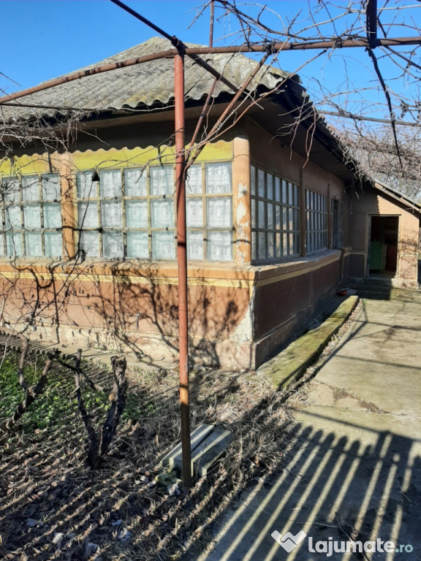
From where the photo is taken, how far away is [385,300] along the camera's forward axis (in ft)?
35.2

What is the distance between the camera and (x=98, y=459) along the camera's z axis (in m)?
2.86

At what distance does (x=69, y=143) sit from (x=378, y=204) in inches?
420

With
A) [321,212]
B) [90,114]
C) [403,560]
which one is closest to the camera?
[403,560]

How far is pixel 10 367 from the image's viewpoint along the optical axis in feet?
16.0

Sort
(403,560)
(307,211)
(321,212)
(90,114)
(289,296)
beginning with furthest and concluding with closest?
(321,212), (307,211), (289,296), (90,114), (403,560)

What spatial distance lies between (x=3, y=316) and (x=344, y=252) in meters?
9.37

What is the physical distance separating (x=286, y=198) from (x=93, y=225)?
3.24m

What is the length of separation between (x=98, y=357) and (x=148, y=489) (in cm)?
293

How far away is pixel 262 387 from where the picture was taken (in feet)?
14.1

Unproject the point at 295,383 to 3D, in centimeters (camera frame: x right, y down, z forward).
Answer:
(102, 123, 462)

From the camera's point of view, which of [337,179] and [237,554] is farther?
[337,179]

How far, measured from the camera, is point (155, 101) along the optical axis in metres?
4.48

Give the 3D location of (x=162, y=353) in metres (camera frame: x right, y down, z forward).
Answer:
(-0.66, 1.02, 5.36)

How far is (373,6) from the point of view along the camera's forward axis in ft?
7.52

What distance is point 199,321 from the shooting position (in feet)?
16.9

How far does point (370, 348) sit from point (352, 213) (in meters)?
8.12

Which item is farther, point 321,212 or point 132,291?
point 321,212

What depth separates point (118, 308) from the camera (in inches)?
222

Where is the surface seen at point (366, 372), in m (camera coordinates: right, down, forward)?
(2.11, 1.25, 5.24)

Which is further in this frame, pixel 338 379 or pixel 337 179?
pixel 337 179

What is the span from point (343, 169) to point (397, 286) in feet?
18.3

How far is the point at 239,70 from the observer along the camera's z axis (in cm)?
458
